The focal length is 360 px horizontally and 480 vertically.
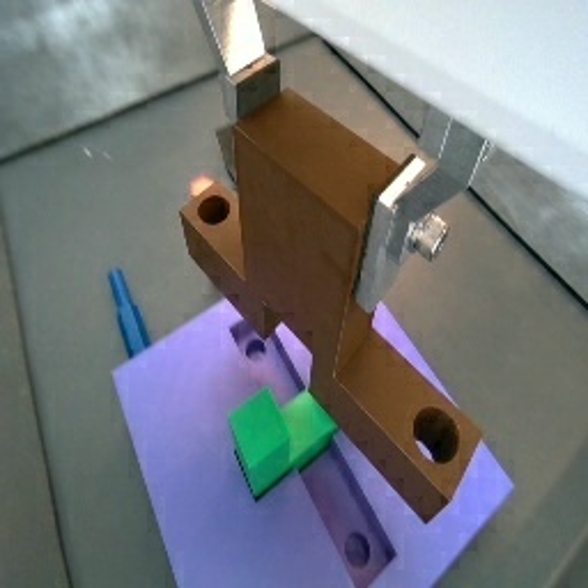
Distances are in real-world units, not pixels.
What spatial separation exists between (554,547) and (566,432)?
0.084m

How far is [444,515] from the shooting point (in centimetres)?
25.4

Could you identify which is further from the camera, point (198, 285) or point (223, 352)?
point (198, 285)

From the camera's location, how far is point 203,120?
53.9 cm

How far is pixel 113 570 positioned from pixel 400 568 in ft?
0.718

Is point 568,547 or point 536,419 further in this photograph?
point 536,419

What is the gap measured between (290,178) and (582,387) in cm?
38.1

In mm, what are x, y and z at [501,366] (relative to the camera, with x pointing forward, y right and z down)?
(365, 220, 54)

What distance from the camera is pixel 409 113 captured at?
536 mm

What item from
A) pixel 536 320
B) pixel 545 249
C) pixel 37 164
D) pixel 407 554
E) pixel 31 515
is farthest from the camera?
pixel 37 164

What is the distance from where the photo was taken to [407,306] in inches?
15.61

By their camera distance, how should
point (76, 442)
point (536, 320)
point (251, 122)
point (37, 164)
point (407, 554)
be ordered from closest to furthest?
1. point (251, 122)
2. point (407, 554)
3. point (76, 442)
4. point (536, 320)
5. point (37, 164)

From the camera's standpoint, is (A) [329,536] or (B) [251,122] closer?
(B) [251,122]

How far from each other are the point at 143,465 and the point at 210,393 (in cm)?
6.2

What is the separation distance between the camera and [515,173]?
0.443 meters

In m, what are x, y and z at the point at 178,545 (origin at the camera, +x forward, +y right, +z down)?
(0.242, -0.074, 0.127)

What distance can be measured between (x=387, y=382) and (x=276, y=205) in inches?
3.43

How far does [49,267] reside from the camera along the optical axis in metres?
0.413

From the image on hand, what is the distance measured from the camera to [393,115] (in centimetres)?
55.1

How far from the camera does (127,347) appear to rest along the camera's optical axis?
35.5cm

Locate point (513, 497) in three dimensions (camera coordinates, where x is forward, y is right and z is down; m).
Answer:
(0.310, 0.197, 0.131)

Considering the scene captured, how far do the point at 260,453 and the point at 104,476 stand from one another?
17.9cm

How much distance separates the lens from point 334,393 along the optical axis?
186 millimetres
